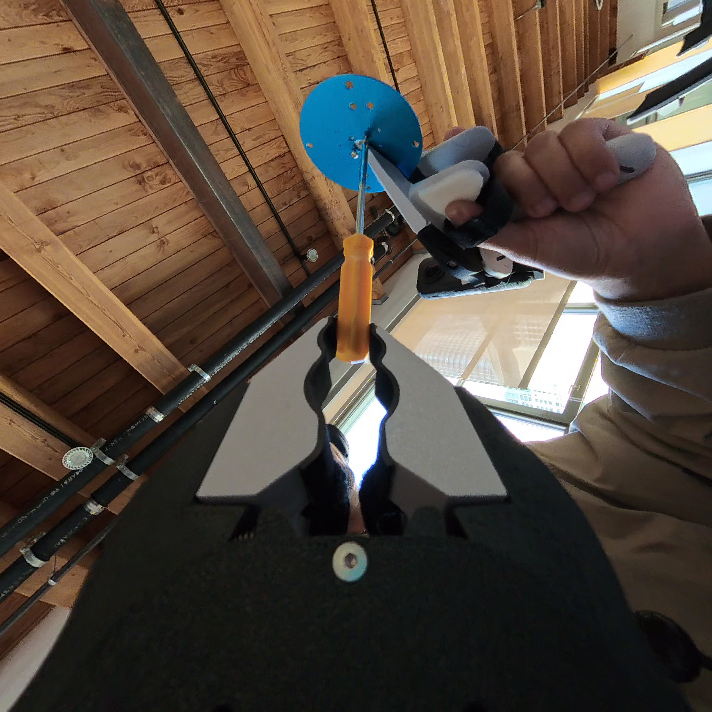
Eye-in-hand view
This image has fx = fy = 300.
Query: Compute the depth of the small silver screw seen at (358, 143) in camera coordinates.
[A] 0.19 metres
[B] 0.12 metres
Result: A
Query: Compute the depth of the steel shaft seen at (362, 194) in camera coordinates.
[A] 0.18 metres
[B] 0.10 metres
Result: A
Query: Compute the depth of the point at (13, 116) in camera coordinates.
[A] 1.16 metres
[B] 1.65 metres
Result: B
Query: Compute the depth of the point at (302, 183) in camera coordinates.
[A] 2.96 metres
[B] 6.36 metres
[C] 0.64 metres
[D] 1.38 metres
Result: A
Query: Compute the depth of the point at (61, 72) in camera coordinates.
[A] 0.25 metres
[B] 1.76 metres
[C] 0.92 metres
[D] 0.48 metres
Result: B
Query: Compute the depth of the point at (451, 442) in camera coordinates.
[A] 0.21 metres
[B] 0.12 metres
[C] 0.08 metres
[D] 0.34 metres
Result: C
